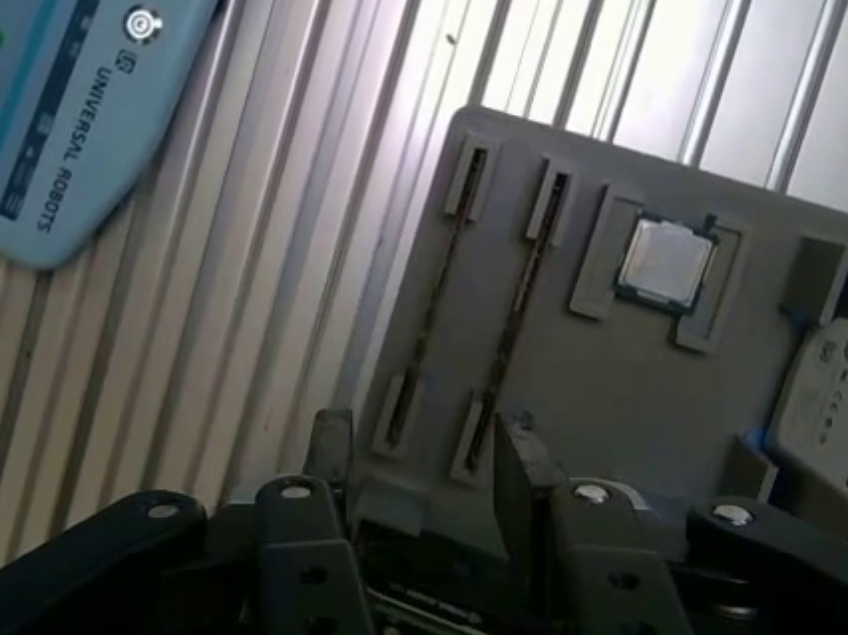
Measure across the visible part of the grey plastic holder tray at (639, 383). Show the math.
True size ≈ 16.9 cm
Edge pixels: (397, 304), (769, 414)
Size in the image = √((769 - 397)² + (414 - 304)²) = 388 px
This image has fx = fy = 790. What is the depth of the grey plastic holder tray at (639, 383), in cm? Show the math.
Distance = focal length × true size / size in the image = 790 × 16.9 / 388 = 34.4 cm
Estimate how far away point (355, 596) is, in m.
0.086
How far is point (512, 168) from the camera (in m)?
0.346
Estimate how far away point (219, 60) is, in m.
0.367
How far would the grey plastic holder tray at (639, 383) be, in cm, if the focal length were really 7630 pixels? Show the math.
Distance = focal length × true size / size in the image = 7630 × 16.9 / 388 = 332.3 cm
